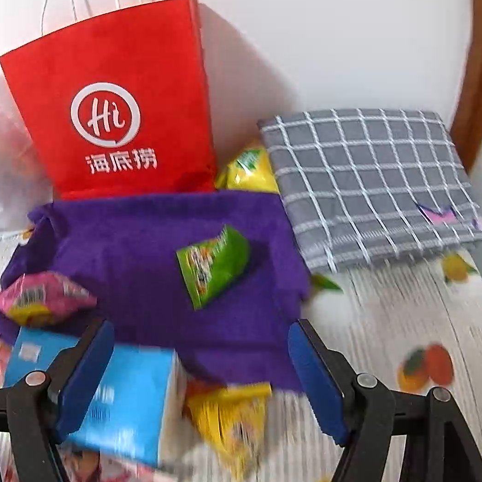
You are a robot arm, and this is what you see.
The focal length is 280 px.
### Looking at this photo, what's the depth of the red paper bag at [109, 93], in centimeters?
26.3 cm.

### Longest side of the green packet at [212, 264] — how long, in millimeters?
77 mm.

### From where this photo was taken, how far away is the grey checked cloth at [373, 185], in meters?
0.324 m.

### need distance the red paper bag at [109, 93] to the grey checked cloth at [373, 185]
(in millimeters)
345 mm.

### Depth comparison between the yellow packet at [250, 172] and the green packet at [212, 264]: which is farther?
The yellow packet.

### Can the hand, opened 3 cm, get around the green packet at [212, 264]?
No.

